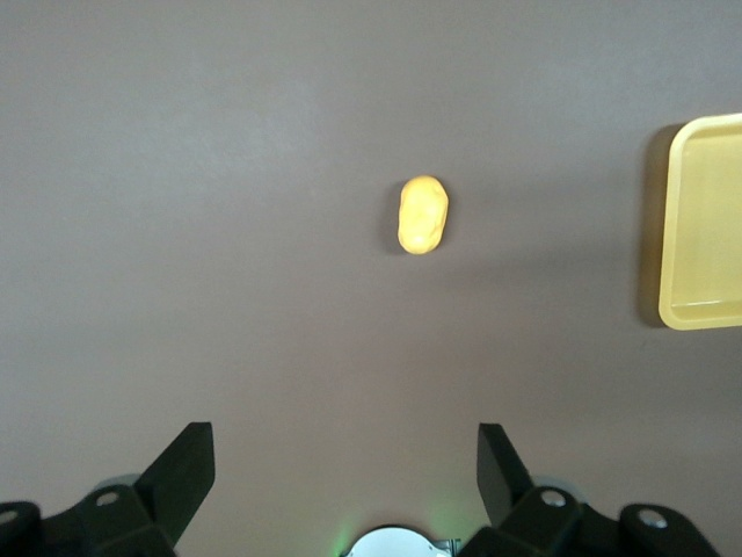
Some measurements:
For the potato, the width is 57 mm.
Measured end to end, the potato is approximately 92 mm.
Judging by eye, the potato is 518 mm from the camera.
In this image, the depth of the tray is roughly 557 mm.
